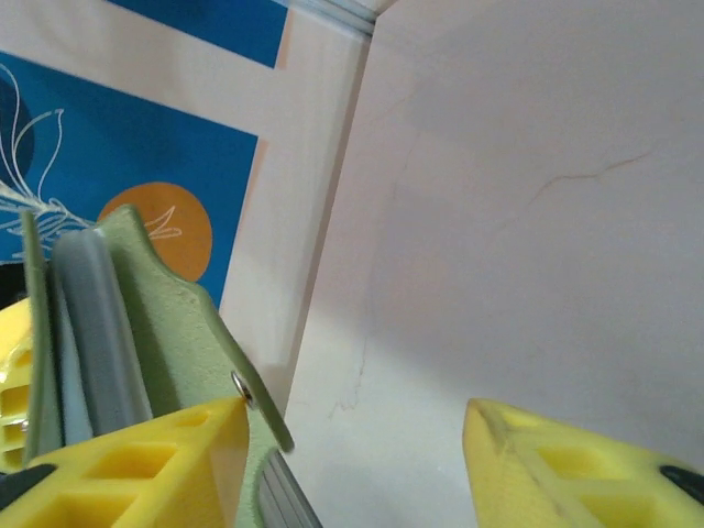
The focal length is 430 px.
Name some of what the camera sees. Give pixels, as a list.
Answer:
- metal snap [239, 383]

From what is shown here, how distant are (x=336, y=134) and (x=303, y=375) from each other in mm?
397

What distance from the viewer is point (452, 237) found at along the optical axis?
40.9 cm

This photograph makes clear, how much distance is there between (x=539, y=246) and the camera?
317 mm

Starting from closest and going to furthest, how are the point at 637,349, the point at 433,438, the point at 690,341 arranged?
the point at 690,341, the point at 637,349, the point at 433,438

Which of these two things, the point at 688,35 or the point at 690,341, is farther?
the point at 688,35

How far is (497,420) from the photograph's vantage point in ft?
0.258

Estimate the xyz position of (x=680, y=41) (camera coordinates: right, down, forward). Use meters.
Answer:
(0.197, -0.133, 0.256)

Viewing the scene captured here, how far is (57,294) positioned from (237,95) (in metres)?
0.614

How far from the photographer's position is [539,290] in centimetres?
30.9

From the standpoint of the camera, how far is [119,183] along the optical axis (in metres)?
0.598

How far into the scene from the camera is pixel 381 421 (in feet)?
1.481

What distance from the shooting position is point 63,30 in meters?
0.550

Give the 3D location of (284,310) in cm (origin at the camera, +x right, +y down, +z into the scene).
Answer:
(-11.0, 7.8, 72.4)

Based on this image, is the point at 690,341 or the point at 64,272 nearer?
the point at 64,272

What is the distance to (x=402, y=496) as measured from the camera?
39.7 centimetres

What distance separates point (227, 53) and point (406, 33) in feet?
0.871

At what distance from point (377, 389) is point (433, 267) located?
0.491ft
